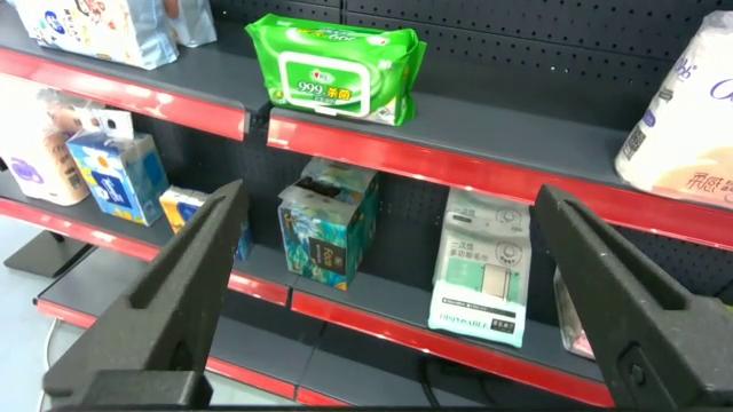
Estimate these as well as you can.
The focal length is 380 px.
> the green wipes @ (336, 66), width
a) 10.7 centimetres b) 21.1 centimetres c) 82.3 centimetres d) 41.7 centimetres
a) 10.7 centimetres
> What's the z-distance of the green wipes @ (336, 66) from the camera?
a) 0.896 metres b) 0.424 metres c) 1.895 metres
b) 0.424 metres
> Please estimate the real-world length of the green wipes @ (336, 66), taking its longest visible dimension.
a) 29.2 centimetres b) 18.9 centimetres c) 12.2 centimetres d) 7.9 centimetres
b) 18.9 centimetres
